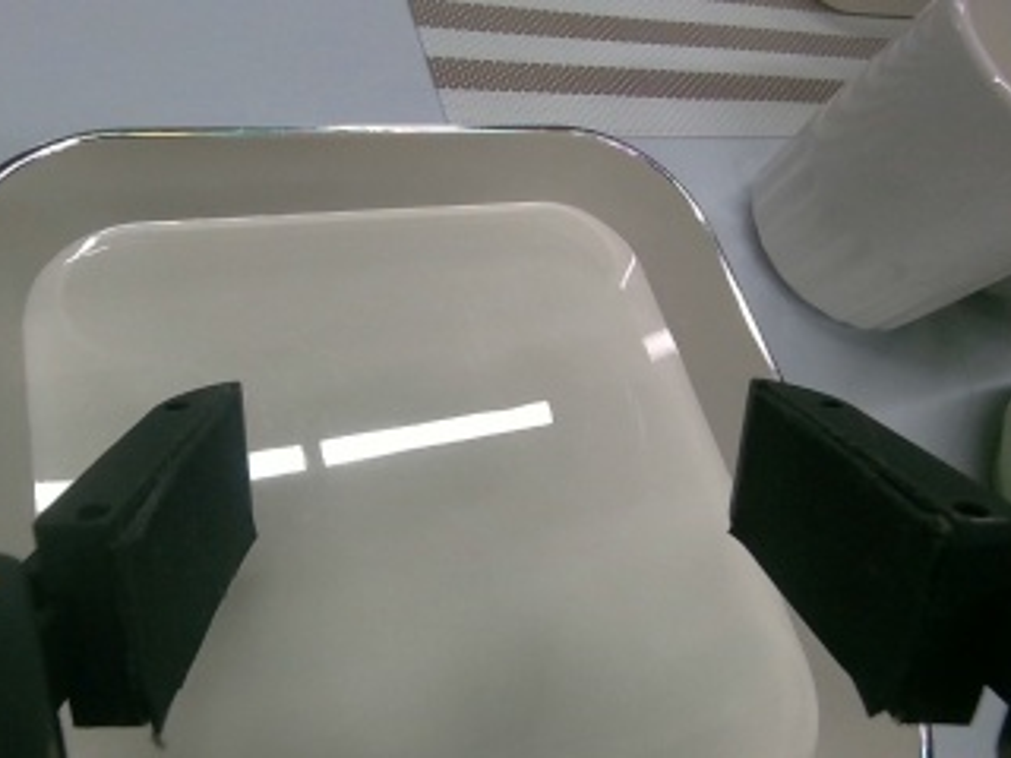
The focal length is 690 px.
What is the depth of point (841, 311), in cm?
18.3
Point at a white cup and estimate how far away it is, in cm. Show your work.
Pixel: (927, 191)
Endpoints: (888, 45), (1000, 279)
Apparent span = √((1000 − 888)² + (279 − 45)²) = 259 px
Actual span ≈ 6.0 cm
Distance from the camera = focal length × actual span ÷ apparent span = 690 × 6.0 ÷ 259 = 16.0 cm
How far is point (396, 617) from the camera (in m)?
0.124
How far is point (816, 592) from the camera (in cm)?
8.1
